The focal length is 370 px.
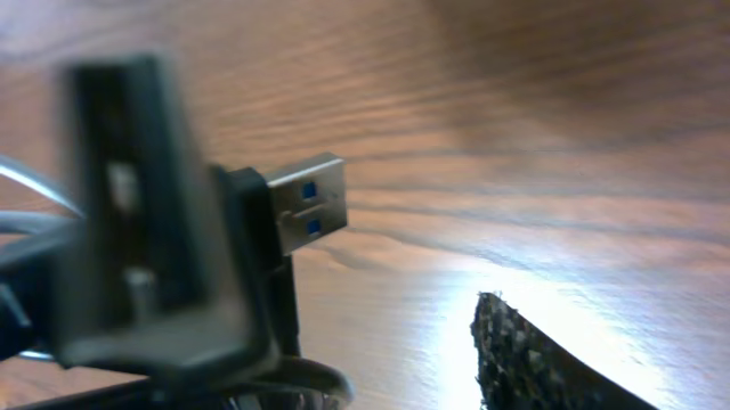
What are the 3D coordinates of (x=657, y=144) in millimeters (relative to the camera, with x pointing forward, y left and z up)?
(137, -111, 22)

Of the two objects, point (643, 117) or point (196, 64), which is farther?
point (196, 64)

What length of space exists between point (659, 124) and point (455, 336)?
0.420ft

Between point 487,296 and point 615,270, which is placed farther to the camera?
point 487,296

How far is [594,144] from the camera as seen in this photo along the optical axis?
14.7 cm

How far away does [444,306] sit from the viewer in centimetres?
19.1

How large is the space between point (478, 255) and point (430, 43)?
0.338 feet

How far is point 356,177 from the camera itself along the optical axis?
0.20m

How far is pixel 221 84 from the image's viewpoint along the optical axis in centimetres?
24.4

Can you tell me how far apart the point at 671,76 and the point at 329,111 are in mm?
150

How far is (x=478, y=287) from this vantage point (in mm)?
180

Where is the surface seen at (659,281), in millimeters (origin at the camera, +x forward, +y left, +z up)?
(144, -117, -31)

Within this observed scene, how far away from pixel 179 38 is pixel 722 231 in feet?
1.03

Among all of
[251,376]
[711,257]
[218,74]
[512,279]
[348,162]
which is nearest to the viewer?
[251,376]

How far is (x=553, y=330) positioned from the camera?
0.17 meters

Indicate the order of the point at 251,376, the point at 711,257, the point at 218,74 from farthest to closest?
the point at 218,74 → the point at 711,257 → the point at 251,376

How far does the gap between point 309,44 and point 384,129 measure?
6.6cm

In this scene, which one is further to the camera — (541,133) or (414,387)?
(414,387)

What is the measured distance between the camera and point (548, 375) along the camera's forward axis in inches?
2.39

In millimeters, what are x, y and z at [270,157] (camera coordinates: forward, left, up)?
(233, 57, 29)

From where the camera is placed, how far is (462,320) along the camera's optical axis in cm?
18.7

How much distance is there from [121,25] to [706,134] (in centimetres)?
36.9

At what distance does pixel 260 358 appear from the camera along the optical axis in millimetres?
80
